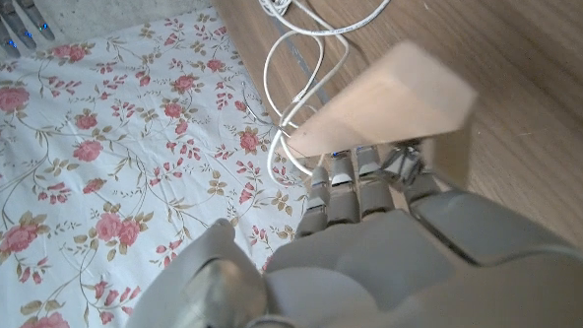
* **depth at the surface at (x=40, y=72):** 25.2 in.
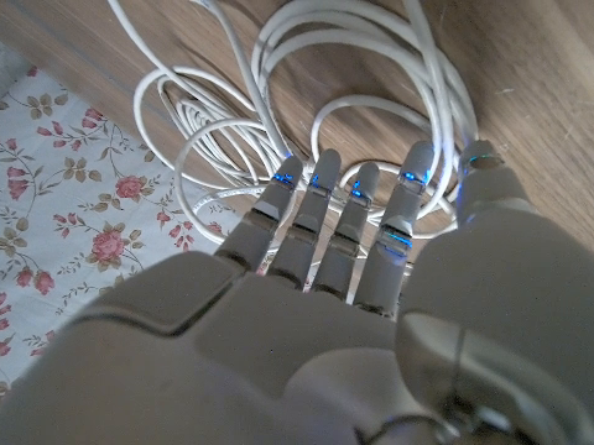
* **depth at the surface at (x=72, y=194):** 25.1 in.
